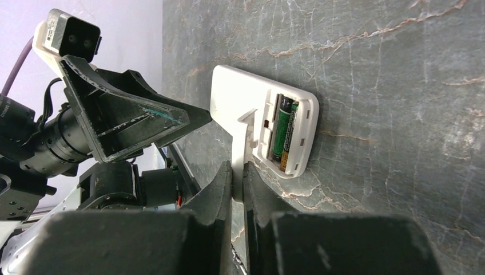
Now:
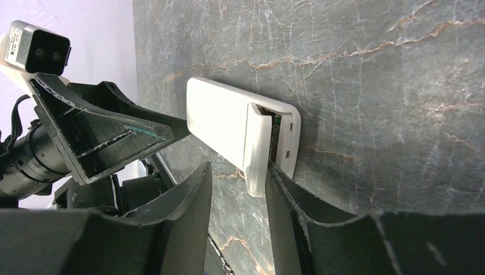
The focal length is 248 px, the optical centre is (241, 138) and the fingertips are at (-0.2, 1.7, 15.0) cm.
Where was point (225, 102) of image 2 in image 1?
[244, 89]
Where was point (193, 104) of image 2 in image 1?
[217, 89]
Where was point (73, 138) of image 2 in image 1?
[95, 118]
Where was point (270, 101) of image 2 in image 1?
[288, 88]
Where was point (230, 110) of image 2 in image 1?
[250, 97]
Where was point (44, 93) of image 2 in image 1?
[72, 73]
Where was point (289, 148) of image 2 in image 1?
[304, 135]
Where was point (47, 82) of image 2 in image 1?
[75, 63]
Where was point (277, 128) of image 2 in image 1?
[294, 114]
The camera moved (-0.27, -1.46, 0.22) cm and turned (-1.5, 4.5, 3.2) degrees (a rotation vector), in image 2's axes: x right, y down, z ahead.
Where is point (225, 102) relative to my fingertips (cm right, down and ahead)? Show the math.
In image 1: (244, 89)
Lens distortion: small
Corrected for the turn = (244, 89) rotated by (1.5, -4.5, -3.2) degrees = (222, 83)
Parallax in y = 83 - 102 = -19 px
Pixels from centre = 83 - 138 = -55 px
Depth = (focal length × move down - pixels from centre × move ahead) / parallax = (248 × (-1.46) - (-55) × 0.22) / (-19) = (-362.08 - (-12.1)) / (-19) = -349.98 / (-19) = 18.4 cm
Right of the camera = (x - centre x) × depth / focal length = (225 - 241) × 18.4 / 248 = -1.2 cm
Down from the camera = (y - centre y) × depth / focal length = (102 - 138) × 18.4 / 248 = -2.7 cm
From the fingertips = (right, down, depth) - fingertips = (-1.2, -2.7, 18.4) - (-0.2, 1.7, 15.0) = (-1.0, -4.4, 3.4) cm
Would closing now pinch that exact spot? no
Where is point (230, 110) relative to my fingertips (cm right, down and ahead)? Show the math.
In image 1: (250, 97)
Lens distortion: small
Corrected for the turn = (250, 97) rotated by (1.5, -4.5, -3.2) degrees = (228, 90)
Parallax in y = 90 - 110 = -20 px
Pixels from centre = 90 - 138 = -48 px
Depth = (focal length × move down - pixels from centre × move ahead) / parallax = (248 × (-1.46) - (-48) × 0.22) / (-20) = (-362.08 - (-10.56)) / (-20) = -351.52 / (-20) = 17.6 cm
Right of the camera = (x - centre x) × depth / focal length = (230 - 241) × 17.6 / 248 = -0.8 cm
Down from the camera = (y - centre y) × depth / focal length = (110 - 138) × 17.6 / 248 = -2.0 cm
From the fingertips = (right, down, depth) - fingertips = (-0.8, -2.0, 17.6) - (-0.2, 1.7, 15.0) = (-0.6, -3.7, 2.6) cm
Would closing now pinch that exact spot? no
